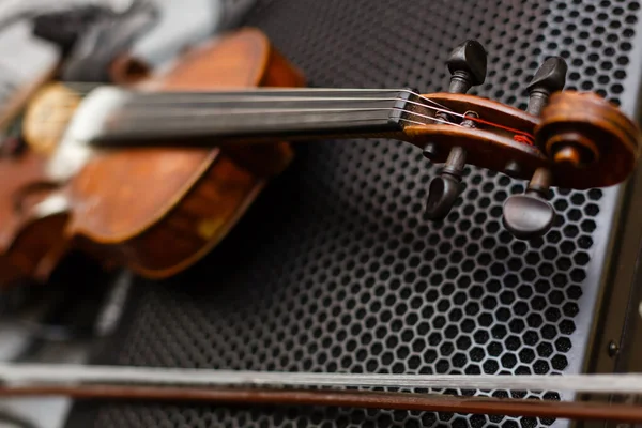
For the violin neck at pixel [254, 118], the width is 2.6 cm.
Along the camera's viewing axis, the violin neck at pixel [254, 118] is 50.9 cm out.
